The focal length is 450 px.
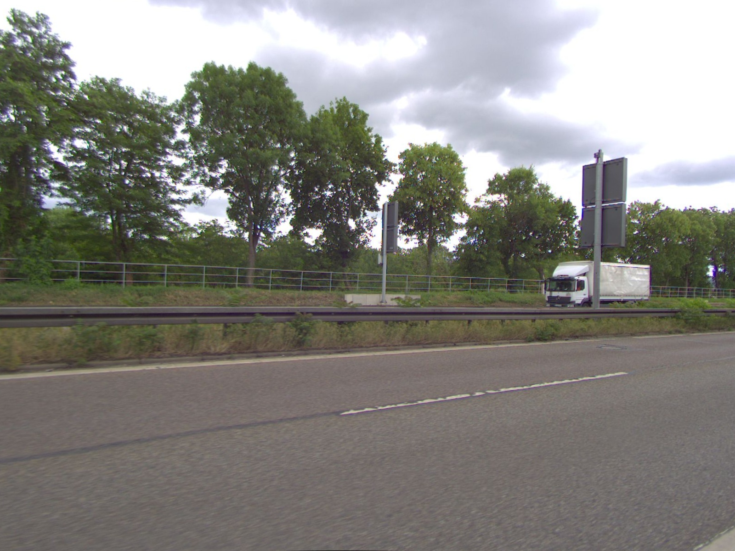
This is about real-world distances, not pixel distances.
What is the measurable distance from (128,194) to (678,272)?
72586mm

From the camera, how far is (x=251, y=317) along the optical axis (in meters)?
8.89

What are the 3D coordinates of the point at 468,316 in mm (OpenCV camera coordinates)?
(2697, 1054, 12263)

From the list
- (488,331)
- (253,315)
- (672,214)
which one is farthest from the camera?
(672,214)

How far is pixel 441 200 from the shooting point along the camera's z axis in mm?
38805

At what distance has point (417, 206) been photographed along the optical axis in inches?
1512

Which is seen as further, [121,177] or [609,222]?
[121,177]

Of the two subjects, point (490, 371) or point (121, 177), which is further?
point (121, 177)

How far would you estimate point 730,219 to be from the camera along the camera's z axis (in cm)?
6913

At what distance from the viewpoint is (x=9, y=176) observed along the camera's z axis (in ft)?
76.0

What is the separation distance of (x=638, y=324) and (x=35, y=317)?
57.3ft

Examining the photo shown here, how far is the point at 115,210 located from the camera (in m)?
25.7

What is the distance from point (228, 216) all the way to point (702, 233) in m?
62.3

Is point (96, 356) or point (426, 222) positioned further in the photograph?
point (426, 222)

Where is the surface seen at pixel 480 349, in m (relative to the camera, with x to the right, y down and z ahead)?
(2.50, 1.58, 10.14)

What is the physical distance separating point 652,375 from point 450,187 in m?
32.5

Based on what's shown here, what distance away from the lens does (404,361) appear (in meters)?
8.39

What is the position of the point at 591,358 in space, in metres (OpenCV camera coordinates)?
(4.56, 1.62, 9.48)

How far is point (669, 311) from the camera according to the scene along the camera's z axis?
729 inches

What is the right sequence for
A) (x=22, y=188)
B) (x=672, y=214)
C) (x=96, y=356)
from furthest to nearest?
1. (x=672, y=214)
2. (x=22, y=188)
3. (x=96, y=356)

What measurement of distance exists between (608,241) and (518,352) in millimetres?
9415

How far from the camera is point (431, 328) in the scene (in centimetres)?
1108

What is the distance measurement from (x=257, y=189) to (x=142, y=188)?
7.95m
